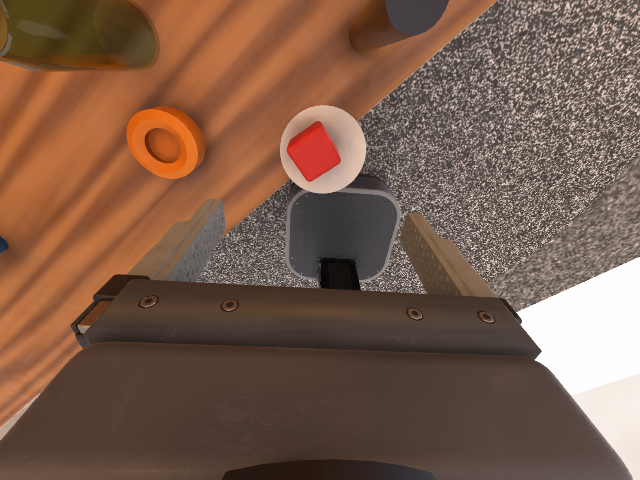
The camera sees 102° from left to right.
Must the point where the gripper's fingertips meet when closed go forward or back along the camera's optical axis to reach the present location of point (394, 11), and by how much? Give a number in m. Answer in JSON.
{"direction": "back", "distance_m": 0.040}

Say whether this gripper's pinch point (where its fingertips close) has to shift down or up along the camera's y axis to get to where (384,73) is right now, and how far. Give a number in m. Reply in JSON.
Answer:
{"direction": "up", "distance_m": 0.156}

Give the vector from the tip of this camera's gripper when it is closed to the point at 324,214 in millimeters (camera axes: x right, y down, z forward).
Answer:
(21, -92, 912)

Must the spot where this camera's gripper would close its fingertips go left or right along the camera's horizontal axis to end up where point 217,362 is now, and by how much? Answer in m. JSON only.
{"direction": "left", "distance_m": 0.019}

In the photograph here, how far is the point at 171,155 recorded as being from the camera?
28.6cm

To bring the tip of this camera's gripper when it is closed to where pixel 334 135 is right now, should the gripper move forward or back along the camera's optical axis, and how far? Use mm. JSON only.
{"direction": "forward", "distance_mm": 132}

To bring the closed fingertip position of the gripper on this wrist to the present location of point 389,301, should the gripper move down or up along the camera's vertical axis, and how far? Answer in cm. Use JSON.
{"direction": "down", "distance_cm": 3.0}

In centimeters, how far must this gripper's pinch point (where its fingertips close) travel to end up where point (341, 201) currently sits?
89.8

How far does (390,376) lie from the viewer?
56 mm

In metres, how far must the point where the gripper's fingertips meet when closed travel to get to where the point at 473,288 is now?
0.093

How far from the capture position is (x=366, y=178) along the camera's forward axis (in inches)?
45.03

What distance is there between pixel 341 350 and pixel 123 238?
408 millimetres

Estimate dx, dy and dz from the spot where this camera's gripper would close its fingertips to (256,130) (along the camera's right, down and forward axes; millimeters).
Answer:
(-68, -109, 127)

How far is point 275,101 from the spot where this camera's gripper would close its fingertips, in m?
0.180

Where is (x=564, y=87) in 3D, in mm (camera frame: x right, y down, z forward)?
(996, -621, 1068)

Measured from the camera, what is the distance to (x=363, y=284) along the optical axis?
5.335ft

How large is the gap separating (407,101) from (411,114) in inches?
2.18

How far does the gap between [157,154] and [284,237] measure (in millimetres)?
1145

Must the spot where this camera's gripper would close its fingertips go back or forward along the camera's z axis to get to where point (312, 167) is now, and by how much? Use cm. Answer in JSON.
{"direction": "forward", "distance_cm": 10.7}

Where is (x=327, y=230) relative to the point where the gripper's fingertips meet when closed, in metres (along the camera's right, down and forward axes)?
(0.035, -0.028, 0.953)
